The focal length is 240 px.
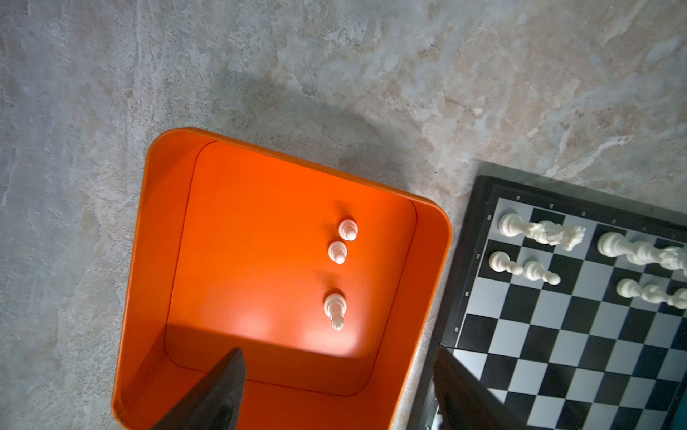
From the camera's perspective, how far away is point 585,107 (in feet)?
0.687

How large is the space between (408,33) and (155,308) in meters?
0.272

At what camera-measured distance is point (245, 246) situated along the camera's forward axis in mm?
198

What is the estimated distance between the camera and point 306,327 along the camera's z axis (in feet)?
0.702

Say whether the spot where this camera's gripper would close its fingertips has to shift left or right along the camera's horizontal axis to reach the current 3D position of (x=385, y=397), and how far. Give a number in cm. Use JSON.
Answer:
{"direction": "right", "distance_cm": 3.7}

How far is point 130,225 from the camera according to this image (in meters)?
0.191

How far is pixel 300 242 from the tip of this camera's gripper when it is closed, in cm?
11.7

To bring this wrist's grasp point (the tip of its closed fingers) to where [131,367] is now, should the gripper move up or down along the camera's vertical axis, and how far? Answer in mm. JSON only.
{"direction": "down", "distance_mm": 40}

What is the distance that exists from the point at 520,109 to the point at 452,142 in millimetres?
63

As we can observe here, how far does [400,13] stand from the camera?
7.26 inches

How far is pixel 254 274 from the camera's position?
20.2 centimetres

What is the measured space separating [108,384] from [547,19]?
46.6cm

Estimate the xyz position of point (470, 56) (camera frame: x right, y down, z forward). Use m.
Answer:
(0.106, -0.123, 0.194)

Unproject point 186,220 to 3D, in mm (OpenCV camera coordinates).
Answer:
(-120, -1, 191)

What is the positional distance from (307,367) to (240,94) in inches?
8.72

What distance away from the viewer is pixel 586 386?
0.772ft

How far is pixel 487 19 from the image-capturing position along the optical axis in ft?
0.626

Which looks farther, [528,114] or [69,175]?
[528,114]

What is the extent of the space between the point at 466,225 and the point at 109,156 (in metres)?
0.290

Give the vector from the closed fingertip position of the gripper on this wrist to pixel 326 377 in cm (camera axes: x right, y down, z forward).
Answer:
(-1.0, 8.4, 13.0)

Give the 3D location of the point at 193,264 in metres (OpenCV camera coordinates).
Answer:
(-0.118, 0.033, 0.197)

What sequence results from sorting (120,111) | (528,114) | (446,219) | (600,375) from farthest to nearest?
(600,375)
(528,114)
(120,111)
(446,219)

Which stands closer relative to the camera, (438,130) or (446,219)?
(446,219)

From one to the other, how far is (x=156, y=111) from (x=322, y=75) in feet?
0.416

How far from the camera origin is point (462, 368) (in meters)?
0.080

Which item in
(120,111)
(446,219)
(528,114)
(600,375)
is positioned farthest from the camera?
(600,375)

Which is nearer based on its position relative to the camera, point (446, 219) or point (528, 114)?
point (446, 219)
